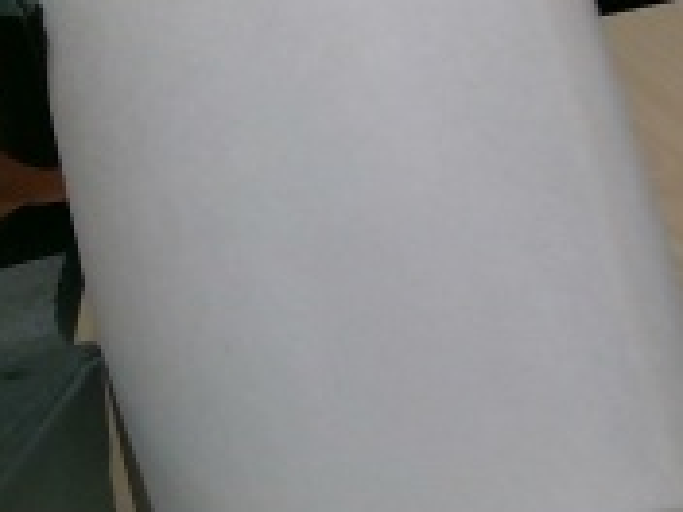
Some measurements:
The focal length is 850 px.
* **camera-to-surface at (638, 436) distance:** 8.0 cm
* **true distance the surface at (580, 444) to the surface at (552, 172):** 2.9 cm
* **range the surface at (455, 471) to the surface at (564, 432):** 1.1 cm
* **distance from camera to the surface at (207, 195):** 9.0 cm
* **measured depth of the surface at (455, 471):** 7.7 cm
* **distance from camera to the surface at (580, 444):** 7.9 cm
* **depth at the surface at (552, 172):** 8.9 cm
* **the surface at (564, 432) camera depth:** 7.9 cm
